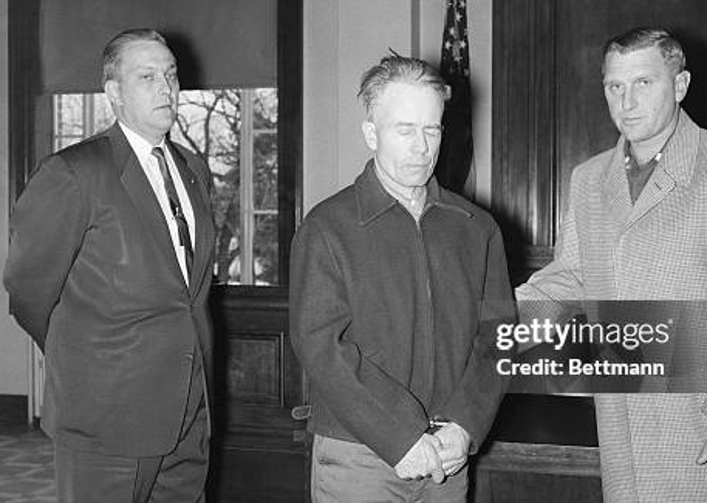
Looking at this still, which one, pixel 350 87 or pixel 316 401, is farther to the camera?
pixel 350 87

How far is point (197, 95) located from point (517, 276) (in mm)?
3206

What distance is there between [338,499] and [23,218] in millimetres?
1061

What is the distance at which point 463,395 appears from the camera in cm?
180

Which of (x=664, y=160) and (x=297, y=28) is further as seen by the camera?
(x=297, y=28)

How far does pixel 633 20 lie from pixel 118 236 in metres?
3.46

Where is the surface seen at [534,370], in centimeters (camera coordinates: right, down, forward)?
(42, 28, 217)

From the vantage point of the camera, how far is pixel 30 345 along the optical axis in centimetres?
611

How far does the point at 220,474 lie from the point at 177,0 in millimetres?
3218

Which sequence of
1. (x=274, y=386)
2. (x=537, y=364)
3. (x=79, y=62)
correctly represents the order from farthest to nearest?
(x=79, y=62) > (x=274, y=386) > (x=537, y=364)

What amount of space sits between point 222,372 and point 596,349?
2525 millimetres

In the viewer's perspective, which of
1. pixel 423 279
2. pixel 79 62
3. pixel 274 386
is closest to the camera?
pixel 423 279

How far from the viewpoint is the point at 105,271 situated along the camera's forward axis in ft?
7.45

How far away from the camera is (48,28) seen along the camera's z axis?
6174mm

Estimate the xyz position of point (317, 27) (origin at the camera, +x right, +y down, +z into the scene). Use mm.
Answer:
(-184, -1162, 4824)

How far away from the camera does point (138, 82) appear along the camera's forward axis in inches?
92.1

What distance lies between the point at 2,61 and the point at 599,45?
12.8 feet

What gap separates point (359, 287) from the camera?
1.74 meters

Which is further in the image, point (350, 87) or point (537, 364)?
point (350, 87)

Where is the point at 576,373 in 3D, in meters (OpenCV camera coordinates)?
(0.61, 0.34, 2.54)

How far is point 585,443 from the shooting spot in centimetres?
221

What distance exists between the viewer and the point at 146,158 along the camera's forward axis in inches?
94.5

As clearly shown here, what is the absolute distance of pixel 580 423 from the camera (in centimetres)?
247
